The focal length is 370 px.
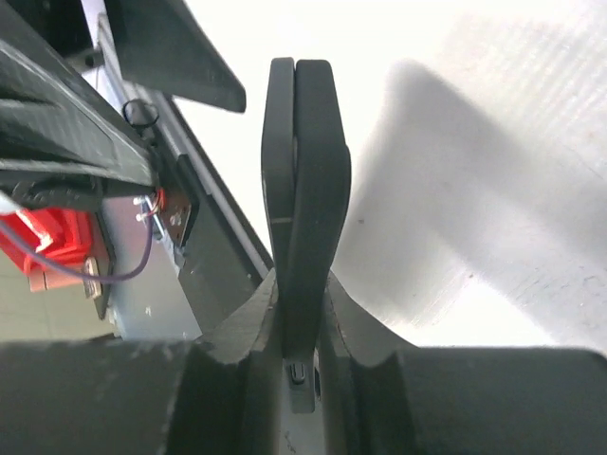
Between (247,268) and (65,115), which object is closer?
(65,115)

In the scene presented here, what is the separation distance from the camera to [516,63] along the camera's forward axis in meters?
0.137

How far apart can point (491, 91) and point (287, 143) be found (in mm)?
103

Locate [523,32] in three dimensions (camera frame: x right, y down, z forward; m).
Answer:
(0.080, -0.073, 0.134)

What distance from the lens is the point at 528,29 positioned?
13.3 centimetres

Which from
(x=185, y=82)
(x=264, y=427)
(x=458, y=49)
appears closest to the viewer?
(x=264, y=427)

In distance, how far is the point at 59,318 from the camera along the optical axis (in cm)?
242.7

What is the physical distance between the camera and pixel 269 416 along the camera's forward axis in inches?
3.10

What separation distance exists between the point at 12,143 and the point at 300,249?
12.8 cm

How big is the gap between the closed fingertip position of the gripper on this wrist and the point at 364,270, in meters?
0.071

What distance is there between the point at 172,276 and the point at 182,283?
0.038m

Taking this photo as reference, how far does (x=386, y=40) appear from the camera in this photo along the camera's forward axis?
0.179m

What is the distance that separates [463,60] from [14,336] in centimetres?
288.8

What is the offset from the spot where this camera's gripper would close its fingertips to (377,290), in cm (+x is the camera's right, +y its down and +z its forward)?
(4.2, 1.5, 5.6)

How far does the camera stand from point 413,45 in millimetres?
168

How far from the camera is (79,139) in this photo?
13.3cm

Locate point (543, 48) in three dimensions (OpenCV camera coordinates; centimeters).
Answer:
(8.5, -6.5, 13.0)

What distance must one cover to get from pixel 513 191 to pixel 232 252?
0.234m

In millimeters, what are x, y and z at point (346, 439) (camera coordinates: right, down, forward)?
(7, 36, 64)

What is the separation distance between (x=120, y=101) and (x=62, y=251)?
35.8cm

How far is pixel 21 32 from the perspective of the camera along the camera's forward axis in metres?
0.115

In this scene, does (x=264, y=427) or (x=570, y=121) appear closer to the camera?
(x=264, y=427)

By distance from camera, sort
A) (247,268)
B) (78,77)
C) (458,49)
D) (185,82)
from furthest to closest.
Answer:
(247,268), (185,82), (458,49), (78,77)

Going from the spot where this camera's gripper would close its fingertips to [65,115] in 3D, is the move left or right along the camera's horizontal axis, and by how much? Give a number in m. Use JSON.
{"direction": "left", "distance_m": 0.081}

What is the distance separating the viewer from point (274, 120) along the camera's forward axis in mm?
92

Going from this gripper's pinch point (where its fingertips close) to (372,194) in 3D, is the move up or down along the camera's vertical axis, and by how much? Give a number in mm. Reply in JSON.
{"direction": "up", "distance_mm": 38}

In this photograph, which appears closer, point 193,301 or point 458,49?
point 458,49
